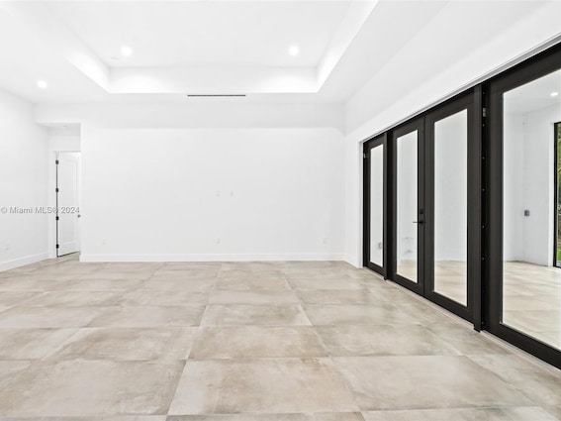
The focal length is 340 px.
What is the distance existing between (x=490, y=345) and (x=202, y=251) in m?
6.15

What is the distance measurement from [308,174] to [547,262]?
5.39 m

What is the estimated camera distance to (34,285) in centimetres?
546

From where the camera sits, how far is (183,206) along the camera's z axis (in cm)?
799

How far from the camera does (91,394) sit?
2252mm

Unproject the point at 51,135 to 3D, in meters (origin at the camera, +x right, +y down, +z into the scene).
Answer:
(-5.80, -1.91, 8.39)

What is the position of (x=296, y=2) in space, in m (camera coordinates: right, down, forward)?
(0.22, -3.00, 4.91)

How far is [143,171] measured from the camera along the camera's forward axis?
792 cm

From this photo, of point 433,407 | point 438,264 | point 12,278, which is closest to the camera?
point 433,407

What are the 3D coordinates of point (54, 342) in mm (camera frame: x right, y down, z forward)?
(-2135, 1244, 3134)

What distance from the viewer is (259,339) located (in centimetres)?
326

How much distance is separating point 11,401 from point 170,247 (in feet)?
19.3

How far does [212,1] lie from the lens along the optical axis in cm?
480

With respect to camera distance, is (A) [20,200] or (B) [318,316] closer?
(B) [318,316]

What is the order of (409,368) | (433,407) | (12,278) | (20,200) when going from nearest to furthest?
(433,407)
(409,368)
(12,278)
(20,200)

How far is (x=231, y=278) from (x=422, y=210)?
3.37 meters

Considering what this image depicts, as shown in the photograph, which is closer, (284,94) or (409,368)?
(409,368)

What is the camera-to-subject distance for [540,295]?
3167 millimetres

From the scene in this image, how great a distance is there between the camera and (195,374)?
100 inches

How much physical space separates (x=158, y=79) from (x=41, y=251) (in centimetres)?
508

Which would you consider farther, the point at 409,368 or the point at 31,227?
the point at 31,227

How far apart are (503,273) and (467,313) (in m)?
0.66

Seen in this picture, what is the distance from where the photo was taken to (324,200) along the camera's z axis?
815cm
